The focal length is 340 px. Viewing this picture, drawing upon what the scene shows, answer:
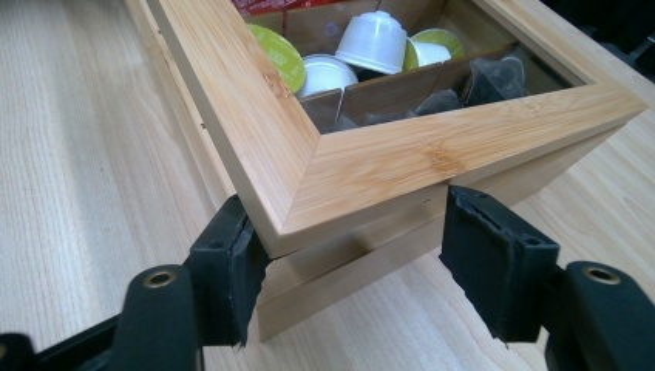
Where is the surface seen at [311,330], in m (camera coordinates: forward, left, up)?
(0.175, 0.008, -0.076)

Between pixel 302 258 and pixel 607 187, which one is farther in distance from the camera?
pixel 607 187

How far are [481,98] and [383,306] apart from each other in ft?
0.44

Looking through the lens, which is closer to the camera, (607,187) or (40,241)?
(40,241)

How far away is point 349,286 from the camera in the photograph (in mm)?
169

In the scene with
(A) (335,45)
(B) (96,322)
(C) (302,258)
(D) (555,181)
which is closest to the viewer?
(C) (302,258)

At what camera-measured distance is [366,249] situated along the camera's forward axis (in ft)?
0.38

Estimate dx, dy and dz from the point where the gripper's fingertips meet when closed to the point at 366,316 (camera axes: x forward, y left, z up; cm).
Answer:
(7.1, -1.3, -6.5)

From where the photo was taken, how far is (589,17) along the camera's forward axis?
5.569 feet

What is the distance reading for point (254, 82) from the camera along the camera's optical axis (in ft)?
0.31

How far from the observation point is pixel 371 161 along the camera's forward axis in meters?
0.09

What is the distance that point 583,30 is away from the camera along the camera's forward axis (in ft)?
5.72

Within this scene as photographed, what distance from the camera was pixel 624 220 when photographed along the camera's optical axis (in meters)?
0.25

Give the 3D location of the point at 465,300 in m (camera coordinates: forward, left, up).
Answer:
(0.197, -0.082, -0.068)

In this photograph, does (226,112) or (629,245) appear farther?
(629,245)

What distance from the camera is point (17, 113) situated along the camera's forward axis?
21.8 centimetres

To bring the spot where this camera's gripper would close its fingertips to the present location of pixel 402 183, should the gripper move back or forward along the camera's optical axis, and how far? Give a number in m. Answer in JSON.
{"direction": "back", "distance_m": 0.025}

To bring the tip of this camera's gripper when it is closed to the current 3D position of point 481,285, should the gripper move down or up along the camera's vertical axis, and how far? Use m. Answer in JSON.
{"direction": "down", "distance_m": 0.017}

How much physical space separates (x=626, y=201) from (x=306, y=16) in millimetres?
280

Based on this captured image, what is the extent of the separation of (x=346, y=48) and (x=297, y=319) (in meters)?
0.16

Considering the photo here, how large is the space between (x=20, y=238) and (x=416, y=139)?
8.23 inches

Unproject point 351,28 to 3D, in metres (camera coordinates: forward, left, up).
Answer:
(0.212, -0.015, 0.099)

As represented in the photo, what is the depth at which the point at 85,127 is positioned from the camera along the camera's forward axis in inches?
8.68

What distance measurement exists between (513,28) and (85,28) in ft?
1.06

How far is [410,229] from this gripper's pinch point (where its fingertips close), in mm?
27

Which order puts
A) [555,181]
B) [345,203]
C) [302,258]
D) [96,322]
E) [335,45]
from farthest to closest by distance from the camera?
[555,181], [335,45], [96,322], [302,258], [345,203]

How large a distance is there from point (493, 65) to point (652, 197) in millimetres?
196
